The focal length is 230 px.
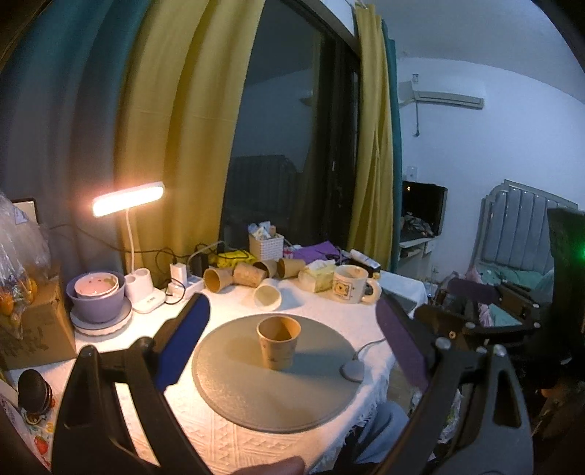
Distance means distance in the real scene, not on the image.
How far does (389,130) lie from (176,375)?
5.030 feet

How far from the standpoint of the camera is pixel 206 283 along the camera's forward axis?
0.612 metres

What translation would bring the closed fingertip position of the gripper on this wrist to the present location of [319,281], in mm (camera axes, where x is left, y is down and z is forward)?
(-81, 95, 505)

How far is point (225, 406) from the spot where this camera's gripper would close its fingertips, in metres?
0.268

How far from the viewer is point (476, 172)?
1.601 metres

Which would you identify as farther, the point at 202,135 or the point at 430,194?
the point at 430,194

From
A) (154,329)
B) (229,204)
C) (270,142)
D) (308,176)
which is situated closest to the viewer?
(154,329)

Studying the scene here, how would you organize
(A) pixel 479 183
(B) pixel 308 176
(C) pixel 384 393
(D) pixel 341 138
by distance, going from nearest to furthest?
(C) pixel 384 393, (D) pixel 341 138, (B) pixel 308 176, (A) pixel 479 183

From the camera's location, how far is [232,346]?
0.395 meters

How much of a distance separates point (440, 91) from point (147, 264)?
271.6 centimetres

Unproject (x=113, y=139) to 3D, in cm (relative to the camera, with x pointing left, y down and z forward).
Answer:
(38.4, -21.1, 33.8)

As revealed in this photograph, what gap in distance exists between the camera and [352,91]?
1.233 metres

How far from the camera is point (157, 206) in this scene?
0.526m

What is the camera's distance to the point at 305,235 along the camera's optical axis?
4.877 ft

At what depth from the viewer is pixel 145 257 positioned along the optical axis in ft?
1.668

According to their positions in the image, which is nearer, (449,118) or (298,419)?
(298,419)

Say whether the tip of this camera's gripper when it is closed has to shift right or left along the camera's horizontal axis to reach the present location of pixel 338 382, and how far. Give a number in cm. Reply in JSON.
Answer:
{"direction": "right", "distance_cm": 8.0}

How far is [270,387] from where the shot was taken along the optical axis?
302mm

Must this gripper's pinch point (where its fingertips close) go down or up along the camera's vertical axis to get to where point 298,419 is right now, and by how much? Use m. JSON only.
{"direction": "down", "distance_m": 0.228}

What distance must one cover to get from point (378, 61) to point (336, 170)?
871 millimetres

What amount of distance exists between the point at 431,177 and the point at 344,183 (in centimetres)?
126.5

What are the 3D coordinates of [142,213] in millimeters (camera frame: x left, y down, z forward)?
(379, -61, 480)

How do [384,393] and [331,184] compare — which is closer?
[384,393]

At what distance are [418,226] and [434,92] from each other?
1.478 metres

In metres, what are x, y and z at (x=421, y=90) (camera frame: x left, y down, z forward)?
(-1.369, -1.540, 1.689)

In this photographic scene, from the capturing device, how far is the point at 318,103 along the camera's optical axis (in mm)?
1284

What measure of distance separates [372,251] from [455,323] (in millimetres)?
1271
